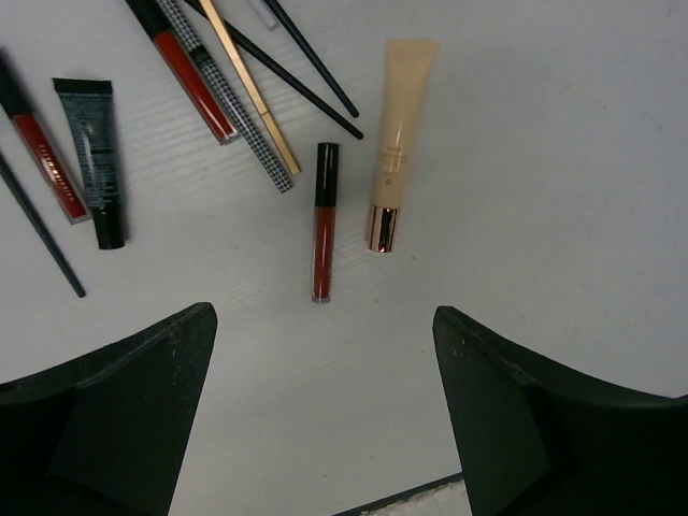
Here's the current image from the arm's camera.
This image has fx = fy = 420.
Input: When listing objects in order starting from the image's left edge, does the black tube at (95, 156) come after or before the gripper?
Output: before
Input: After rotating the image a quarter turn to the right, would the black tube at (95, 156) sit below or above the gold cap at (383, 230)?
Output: above
